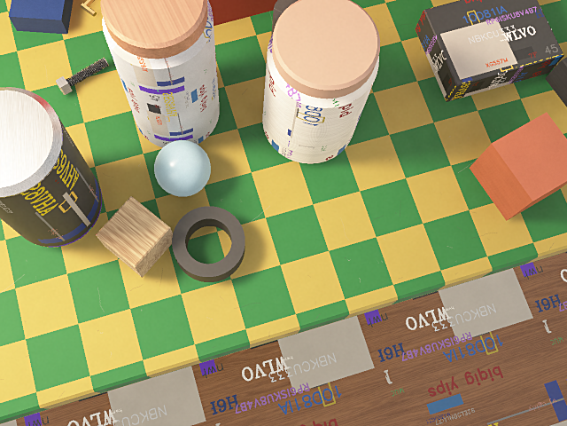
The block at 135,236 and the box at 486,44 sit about 29 centimeters from each other.
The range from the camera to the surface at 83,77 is 51 centimeters.
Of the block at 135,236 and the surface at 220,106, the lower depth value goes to the block at 135,236.
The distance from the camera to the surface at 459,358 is 126 centimeters.
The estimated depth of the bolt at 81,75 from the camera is 51 centimeters.
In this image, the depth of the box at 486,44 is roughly 51 centimeters.
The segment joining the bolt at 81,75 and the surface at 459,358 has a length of 96 centimeters.
